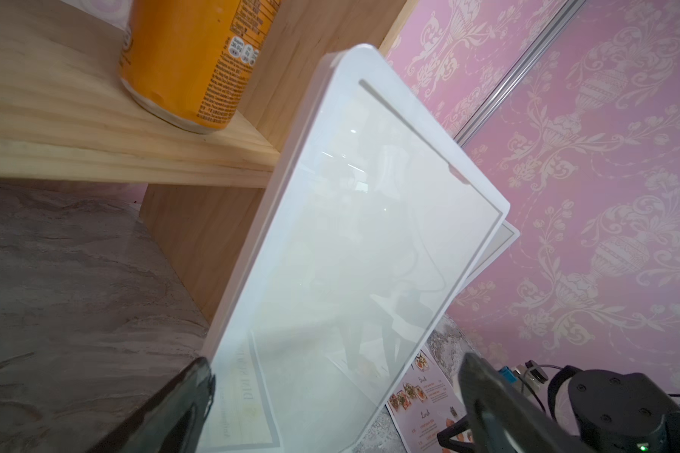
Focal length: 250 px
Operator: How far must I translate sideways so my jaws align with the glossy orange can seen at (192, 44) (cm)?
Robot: Should be 7 centimetres left.
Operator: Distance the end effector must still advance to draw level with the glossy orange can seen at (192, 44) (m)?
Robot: 0.09 metres ahead.
